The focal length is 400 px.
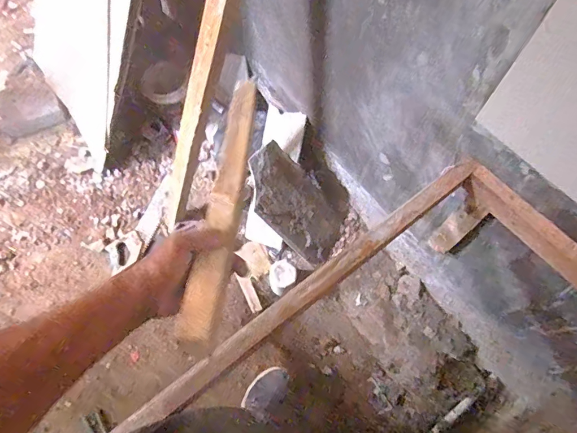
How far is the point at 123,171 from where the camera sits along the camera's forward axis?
1540 millimetres

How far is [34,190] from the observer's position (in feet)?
4.816

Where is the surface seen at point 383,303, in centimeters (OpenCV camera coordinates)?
(32.5, 29.9, 135.4)

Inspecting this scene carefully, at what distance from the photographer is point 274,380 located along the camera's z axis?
1.240 meters

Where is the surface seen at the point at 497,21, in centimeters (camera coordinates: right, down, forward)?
(32.6, -30.4, 61.6)

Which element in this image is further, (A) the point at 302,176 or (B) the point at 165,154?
(B) the point at 165,154

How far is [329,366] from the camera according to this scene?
146.8 centimetres

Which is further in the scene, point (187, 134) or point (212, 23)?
point (187, 134)

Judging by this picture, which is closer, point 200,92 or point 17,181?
point 200,92

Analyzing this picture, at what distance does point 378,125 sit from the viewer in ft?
3.409

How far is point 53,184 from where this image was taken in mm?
1487

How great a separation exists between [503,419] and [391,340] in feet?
1.325

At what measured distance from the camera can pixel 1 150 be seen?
1.553 m

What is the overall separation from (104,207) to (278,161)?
71.3 cm

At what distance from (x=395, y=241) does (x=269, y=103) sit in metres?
0.671

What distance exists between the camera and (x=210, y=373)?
0.633 meters

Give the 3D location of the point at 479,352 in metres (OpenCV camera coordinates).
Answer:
(0.635, 0.452, 1.315)

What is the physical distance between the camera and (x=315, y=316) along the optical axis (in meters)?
1.491

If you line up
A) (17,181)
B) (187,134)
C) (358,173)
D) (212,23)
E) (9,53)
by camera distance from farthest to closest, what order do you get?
(9,53), (17,181), (358,173), (187,134), (212,23)

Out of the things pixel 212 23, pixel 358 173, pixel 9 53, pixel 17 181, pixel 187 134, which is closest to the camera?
pixel 212 23

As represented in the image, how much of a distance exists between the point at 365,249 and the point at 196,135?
65.8 centimetres

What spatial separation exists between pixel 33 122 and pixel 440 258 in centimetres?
163.0

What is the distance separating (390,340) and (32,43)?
2.048m
